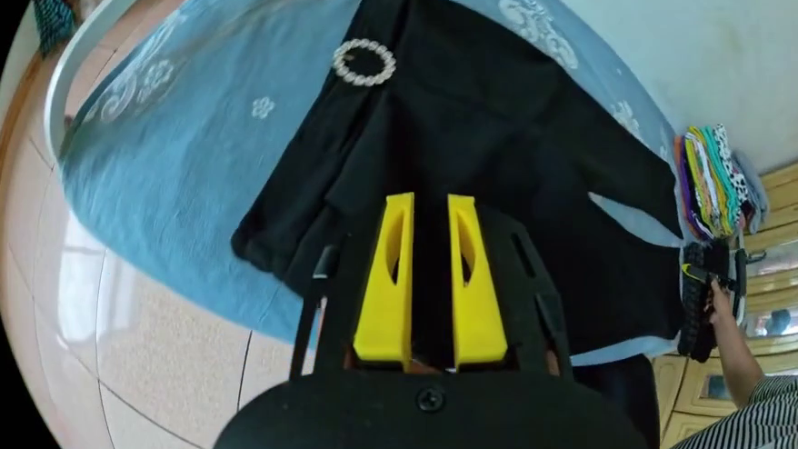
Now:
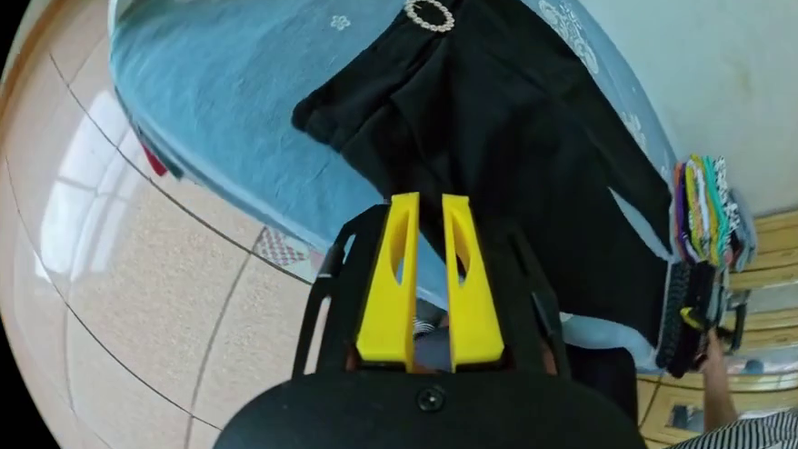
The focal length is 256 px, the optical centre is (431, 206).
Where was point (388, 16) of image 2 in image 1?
[317, 81]
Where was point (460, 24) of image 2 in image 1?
[402, 66]
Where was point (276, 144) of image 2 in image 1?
[226, 274]
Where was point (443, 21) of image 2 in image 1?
[381, 67]
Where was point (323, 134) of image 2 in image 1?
[263, 262]
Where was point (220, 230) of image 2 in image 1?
hidden
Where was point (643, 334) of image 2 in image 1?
[658, 334]
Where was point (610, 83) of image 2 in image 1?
[592, 74]
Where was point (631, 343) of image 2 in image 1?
[646, 347]
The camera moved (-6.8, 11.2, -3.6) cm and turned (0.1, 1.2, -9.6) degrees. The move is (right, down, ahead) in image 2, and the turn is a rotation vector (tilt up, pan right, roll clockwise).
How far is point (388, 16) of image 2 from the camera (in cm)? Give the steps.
Match in image 1: (317, 81)
Lens distortion: too large to triangulate
Estimated depth ≈ 35.6 cm
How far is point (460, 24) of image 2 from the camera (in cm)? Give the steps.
Match in image 1: (402, 66)
Lens distortion: too large to triangulate
Estimated depth ≈ 38.4 cm
